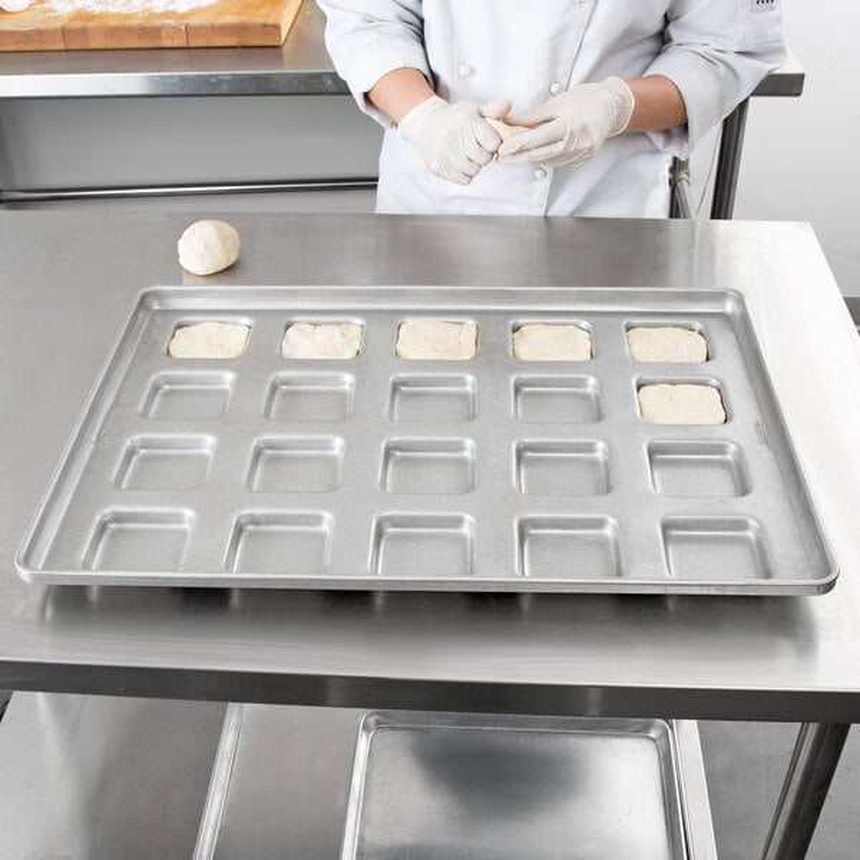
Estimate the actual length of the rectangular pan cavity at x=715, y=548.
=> Somewhere around 0.3 feet.
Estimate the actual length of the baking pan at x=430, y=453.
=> Somewhere around 2.1 feet.
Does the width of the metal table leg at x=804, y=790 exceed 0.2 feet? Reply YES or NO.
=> NO.
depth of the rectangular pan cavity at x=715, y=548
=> I'd say 4.3 feet.
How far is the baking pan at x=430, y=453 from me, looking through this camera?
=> Somewhere near 4.7 feet.
